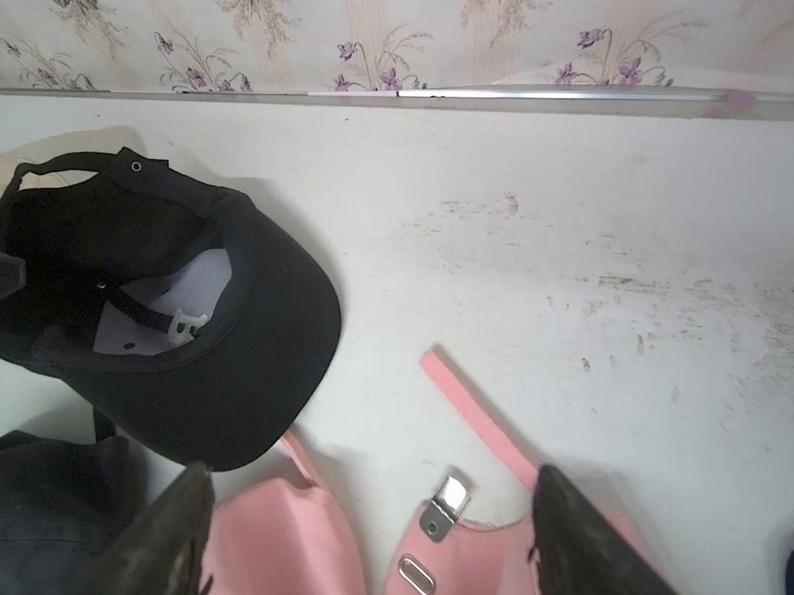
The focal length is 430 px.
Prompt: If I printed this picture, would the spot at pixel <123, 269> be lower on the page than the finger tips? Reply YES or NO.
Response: NO

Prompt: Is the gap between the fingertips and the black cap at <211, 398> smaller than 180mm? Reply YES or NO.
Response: NO

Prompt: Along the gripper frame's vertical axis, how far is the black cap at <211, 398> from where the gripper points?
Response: down: 132mm

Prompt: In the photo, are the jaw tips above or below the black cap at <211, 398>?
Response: below

